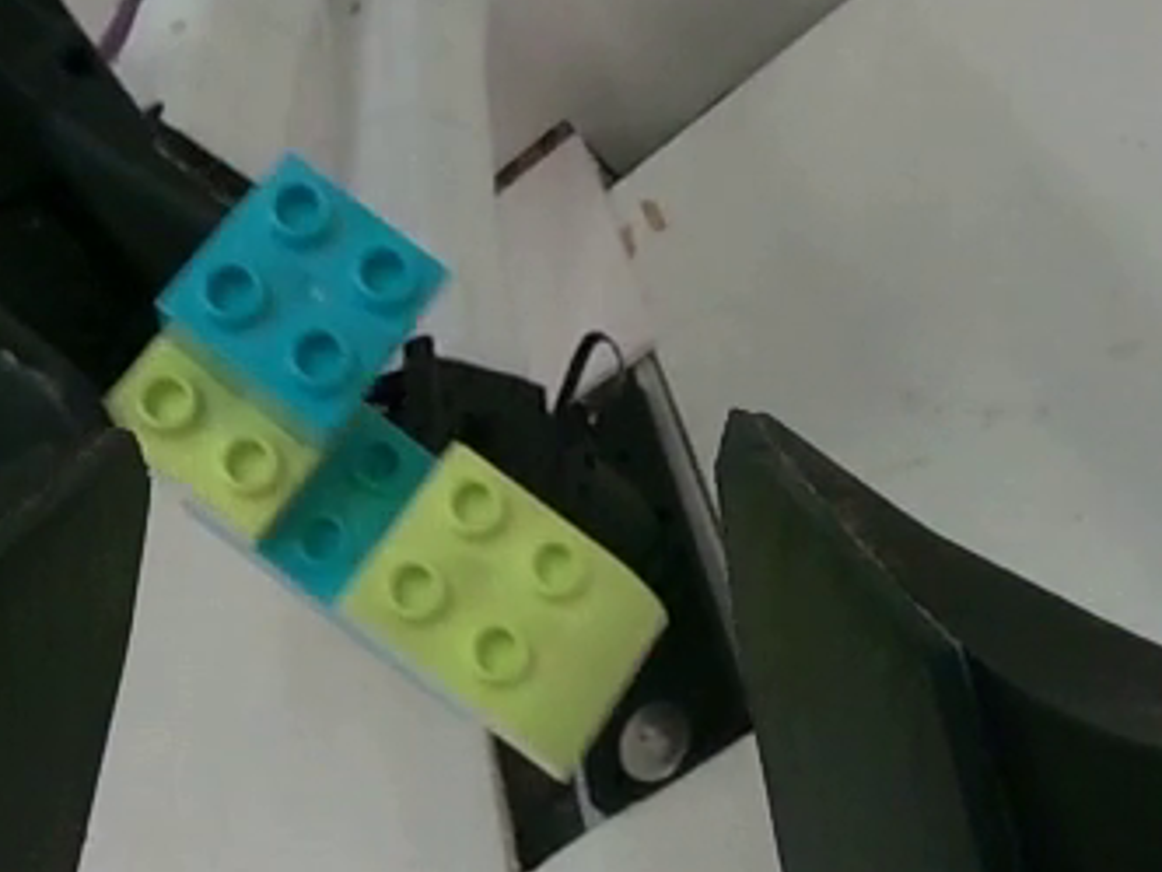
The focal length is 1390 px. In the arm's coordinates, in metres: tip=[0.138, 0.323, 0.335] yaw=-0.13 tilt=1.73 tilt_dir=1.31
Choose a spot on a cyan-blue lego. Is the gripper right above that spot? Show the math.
Cyan-blue lego: at (306, 292)
Going straight down, the gripper lands: below the image
Error right in the image ≈ -0.028 m
Error up in the image ≈ 0.052 m
Image right, in the arm's axes = (cos(yaw), sin(yaw)) = (cos(-0.13), sin(-0.13)) = (0.992, -0.130)
Image up, in the arm's axes = (-sin(yaw), cos(yaw)) = (0.130, 0.992)
Move = error right × image right + error up × image up = -0.028 × (0.992, -0.130) + 0.052 × (0.130, 0.992) = (-0.021, 0.055) m
Target = tip + move = (0.138, 0.323) + (-0.021, 0.055) = (0.117, 0.378) m
Distance to move = √((-0.021)² + 0.055²) = 0.059 m
Lined up (within 0.02 m)? 0.059 ≥ 0.02, so no
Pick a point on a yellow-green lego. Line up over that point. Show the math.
Yellow-green lego: at (484, 590)
Going straight down, the gripper lands: below the image
Error right in the image ≈ -0.036 m
Error up in the image ≈ 0.033 m
Image right, in the arm's axes = (cos(yaw), sin(yaw)) = (cos(-0.13), sin(-0.13)) = (0.992, -0.130)
Image up, in the arm's axes = (-sin(yaw), cos(yaw)) = (0.130, 0.992)
Move = error right × image right + error up × image up = -0.036 × (0.992, -0.130) + 0.033 × (0.130, 0.992) = (-0.031, 0.037) m
Target = tip + move = (0.138, 0.323) + (-0.031, 0.037) = (0.107, 0.360) m
Distance to move = √((-0.031)² + 0.037²) = 0.048 m
Lined up already (within 0.02 m)? 0.048 ≥ 0.02, so no
